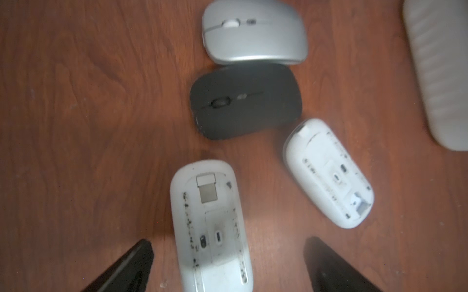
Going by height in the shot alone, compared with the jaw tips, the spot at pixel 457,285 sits lower.
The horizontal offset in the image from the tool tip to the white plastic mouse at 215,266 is 0.011 metres to the left.
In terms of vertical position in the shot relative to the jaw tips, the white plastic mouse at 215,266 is further down.
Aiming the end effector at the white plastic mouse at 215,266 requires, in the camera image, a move down.
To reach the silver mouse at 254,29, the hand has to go right.
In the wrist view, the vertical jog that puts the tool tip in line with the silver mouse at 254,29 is 0.111 metres up.
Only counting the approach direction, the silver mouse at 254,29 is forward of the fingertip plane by 0.112 metres.
